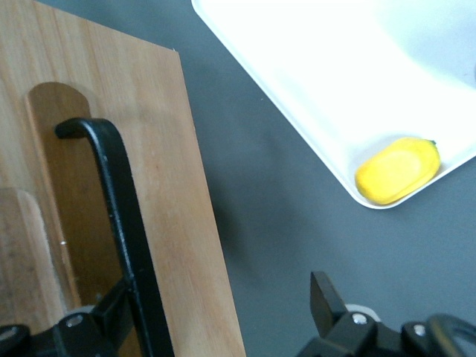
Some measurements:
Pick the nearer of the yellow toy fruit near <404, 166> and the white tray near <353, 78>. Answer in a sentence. Of the yellow toy fruit near <404, 166> and the white tray near <353, 78>, the shallower in depth is the yellow toy fruit.
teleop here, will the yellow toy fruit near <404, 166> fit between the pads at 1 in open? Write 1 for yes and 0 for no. 0
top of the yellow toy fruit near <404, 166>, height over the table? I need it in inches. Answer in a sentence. The top of the yellow toy fruit near <404, 166> is 1.6 in above the table.
